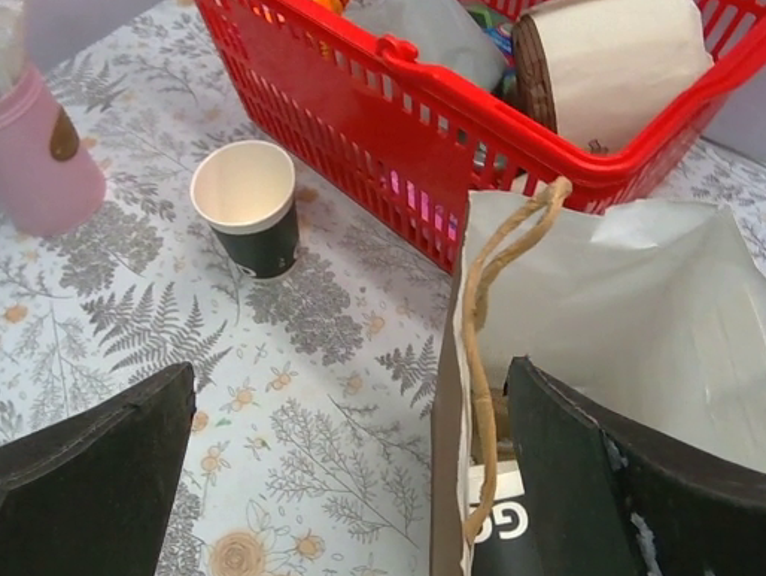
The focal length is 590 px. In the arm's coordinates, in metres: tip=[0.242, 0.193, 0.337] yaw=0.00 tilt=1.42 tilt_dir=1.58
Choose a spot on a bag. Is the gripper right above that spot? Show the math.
Bag: pixel (623, 311)
Where the gripper would land: (387, 559)
Error right in the picture ≈ 0.131 m
Error up in the picture ≈ 0.091 m
Picture right, in the arm's axes = (cos(yaw), sin(yaw)) = (cos(0.00), sin(0.00)) = (1.000, 0.000)
Picture up, in the arm's axes = (-sin(yaw), cos(yaw)) = (0.000, 1.000)
Move = error right · picture right + error up · picture up = 0.131 · (1.000, 0.000) + 0.091 · (0.000, 1.000) = (0.131, 0.091) m
Goal = tip + move = (0.242, 0.193) + (0.131, 0.091) = (0.373, 0.284) m
Distance to move = √(0.131² + 0.091²) = 0.160 m
Lined up (within 0.02 m)? 0.160 ≥ 0.02, so no
